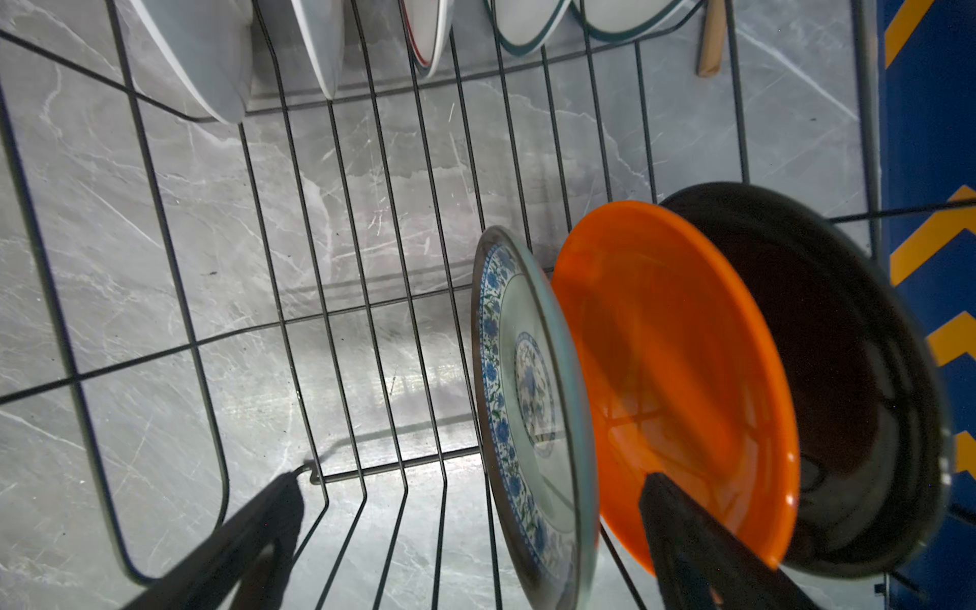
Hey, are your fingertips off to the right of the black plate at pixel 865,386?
nope
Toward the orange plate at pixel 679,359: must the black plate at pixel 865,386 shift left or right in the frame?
left
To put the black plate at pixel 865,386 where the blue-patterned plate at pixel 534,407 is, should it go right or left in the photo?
left
